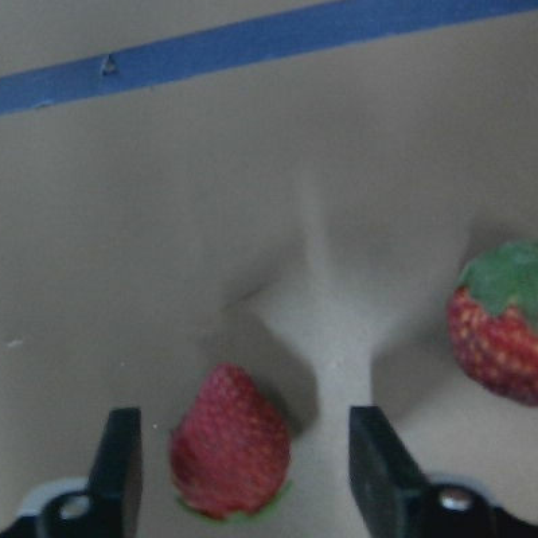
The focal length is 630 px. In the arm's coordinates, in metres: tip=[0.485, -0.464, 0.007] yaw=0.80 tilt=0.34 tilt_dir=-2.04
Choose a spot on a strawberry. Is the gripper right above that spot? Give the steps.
Strawberry: pixel (534, 315)
Where the gripper would land: (244, 442)
Offset right in the image ≈ 0.060 m
Offset up in the image ≈ 0.047 m
Image right, in the arm's axes = (cos(yaw), sin(yaw)) = (cos(0.80), sin(0.80)) = (0.697, 0.717)
Image up, in the arm's axes = (-sin(yaw), cos(yaw)) = (-0.717, 0.697)
Move = offset right * image right + offset up * image up = 0.060 * (0.697, 0.717) + 0.047 * (-0.717, 0.697) = (0.008, 0.076) m
New position = tip + move = (0.485, -0.464) + (0.008, 0.076) = (0.493, -0.388) m
Distance to move = sqrt(0.008^2 + 0.076^2) = 0.076 m
Lined up (within 0.02 m)? 0.076 >= 0.02, so no
